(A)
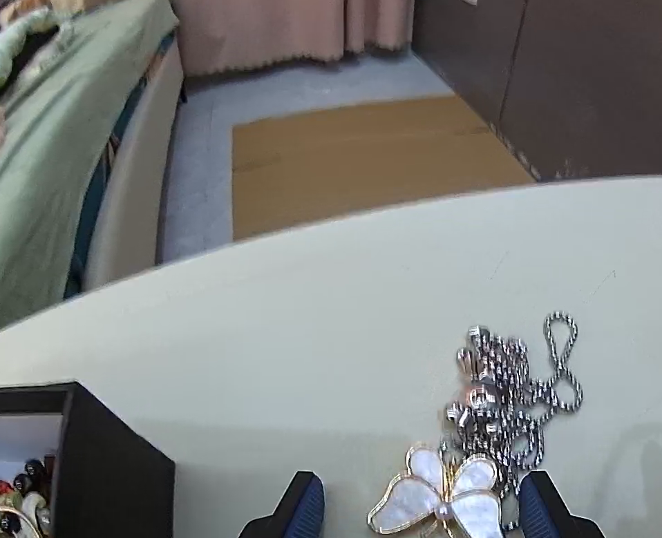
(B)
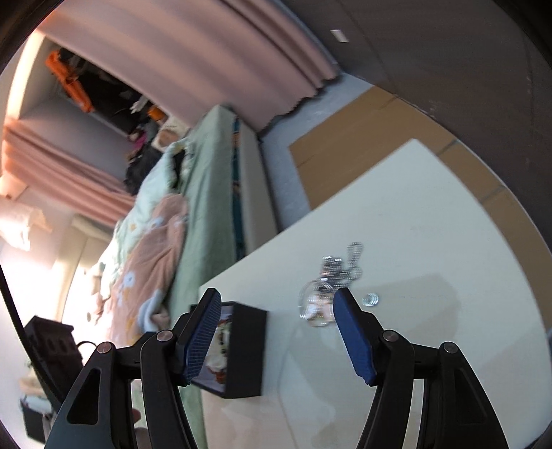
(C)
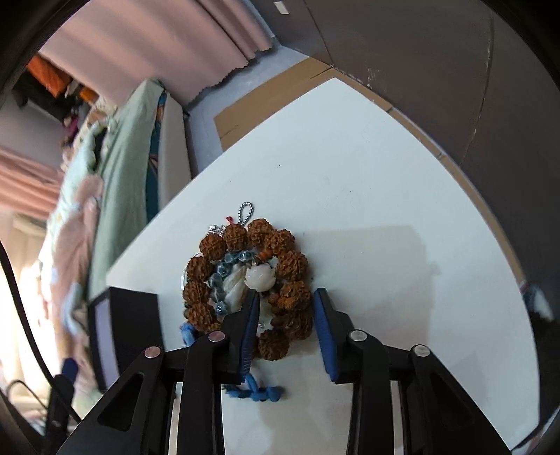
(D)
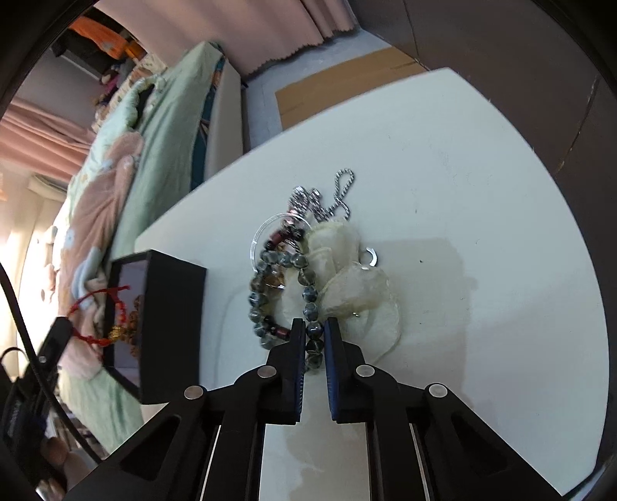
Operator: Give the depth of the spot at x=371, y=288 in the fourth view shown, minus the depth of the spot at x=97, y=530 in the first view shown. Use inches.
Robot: 1.7
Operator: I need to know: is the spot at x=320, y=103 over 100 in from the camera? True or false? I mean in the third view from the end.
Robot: False.
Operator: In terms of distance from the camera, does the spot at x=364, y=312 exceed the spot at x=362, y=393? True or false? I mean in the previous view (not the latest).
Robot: True.
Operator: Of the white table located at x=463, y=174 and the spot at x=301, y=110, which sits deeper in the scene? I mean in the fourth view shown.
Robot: spot at x=301, y=110
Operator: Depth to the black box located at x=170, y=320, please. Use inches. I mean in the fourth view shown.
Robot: 6.0
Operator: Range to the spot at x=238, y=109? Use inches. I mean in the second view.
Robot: 54.0
